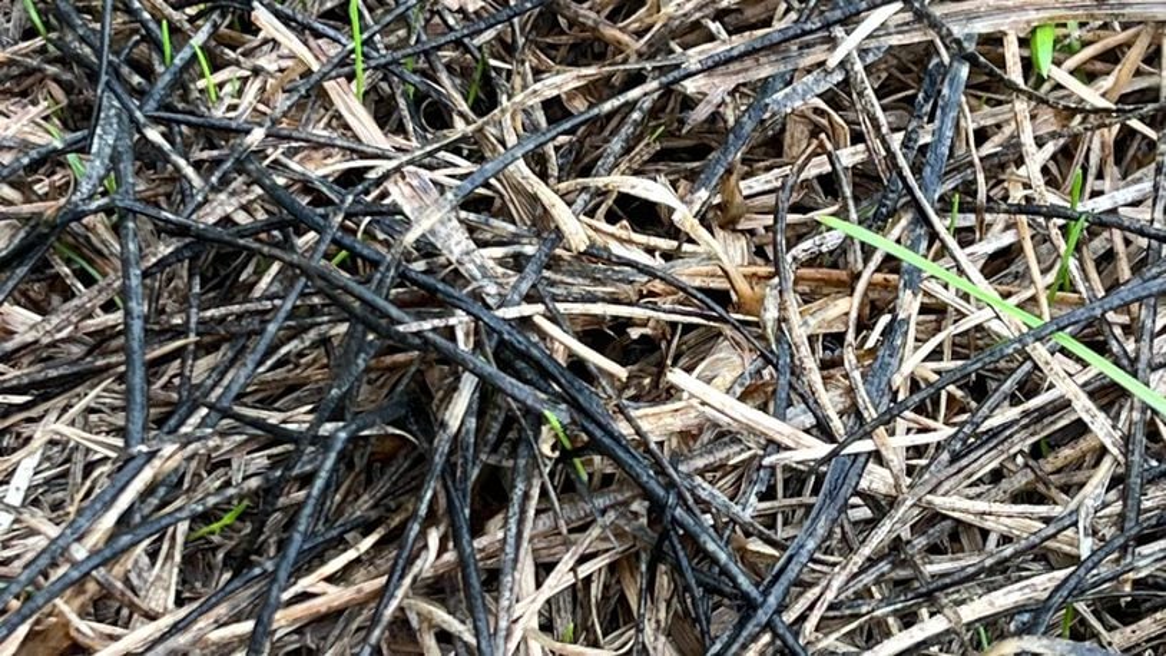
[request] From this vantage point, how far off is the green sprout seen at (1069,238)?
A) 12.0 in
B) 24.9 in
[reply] A)
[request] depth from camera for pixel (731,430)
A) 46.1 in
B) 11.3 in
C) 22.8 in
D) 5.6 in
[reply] B)
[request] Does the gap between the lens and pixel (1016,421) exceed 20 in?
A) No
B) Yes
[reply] A)
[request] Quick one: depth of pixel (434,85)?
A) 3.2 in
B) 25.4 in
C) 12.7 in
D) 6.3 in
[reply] C)
